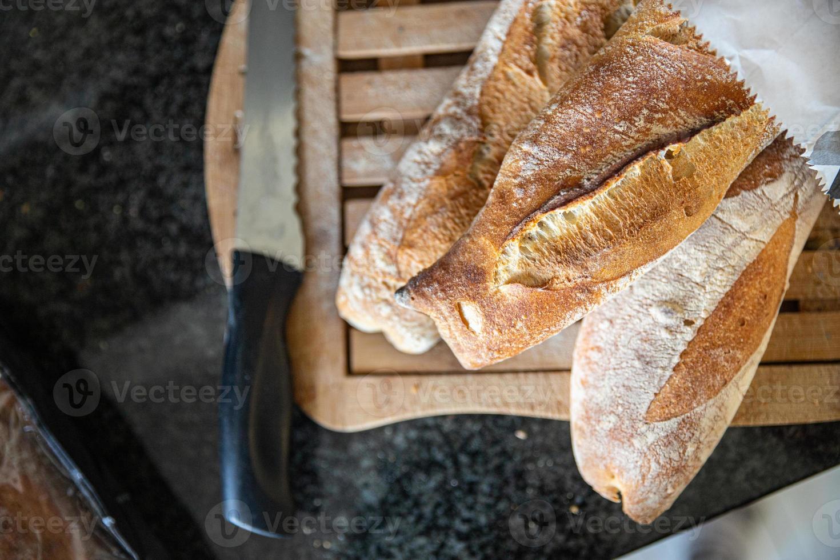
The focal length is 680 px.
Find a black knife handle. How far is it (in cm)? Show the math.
Location: (257, 395)
Opposite edges: (257, 531), (259, 256)
Apparent span = sqrt((259 - 257)**2 + (531 - 256)**2) = 275 px
True span ~ 12.7 cm
Distance from the camera = focal length * true span / apparent span = 680 * 12.7 / 275 = 31.4 cm
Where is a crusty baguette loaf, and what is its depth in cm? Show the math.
Location: (689, 339)
Opposite edges: (598, 490), (800, 151)
Apparent span = sqrt((800 - 598)**2 + (490 - 151)**2) = 395 px
True span ~ 15.2 cm
Distance from the camera = focal length * true span / apparent span = 680 * 15.2 / 395 = 26.2 cm
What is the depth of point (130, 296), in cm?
35.8
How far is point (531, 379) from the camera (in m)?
0.316
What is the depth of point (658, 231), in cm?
23.4
